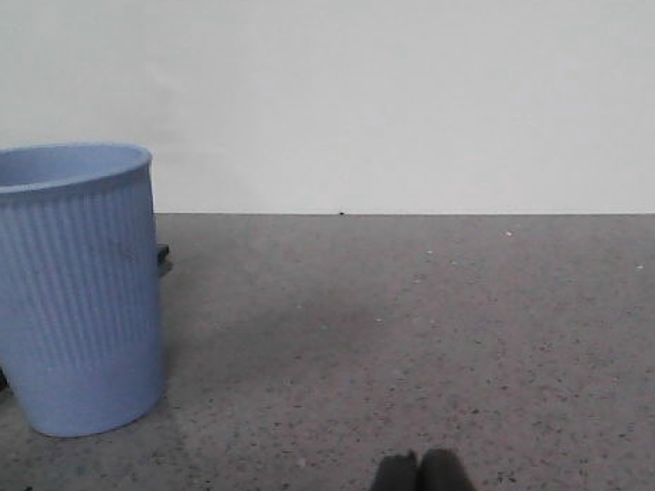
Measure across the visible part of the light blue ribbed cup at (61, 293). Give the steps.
True span ≈ 12.6 cm
Opposite edges: (52, 145), (71, 435)
Span in pixels = √((71 - 52)² + (435 - 145)²) = 291 px
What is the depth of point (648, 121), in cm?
52.7
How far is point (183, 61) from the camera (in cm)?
54.6
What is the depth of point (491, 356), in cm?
34.5
